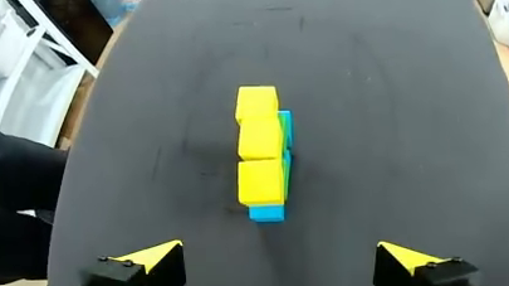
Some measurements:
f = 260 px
Can you tell whether the placed yellow cube located at (259, 136) is broader than 5 cm? no
What's the camera's distance to the placed yellow cube located at (259, 136) (centimeters)? Use a full sentence. The depth at the placed yellow cube located at (259, 136) is 20.5 cm.
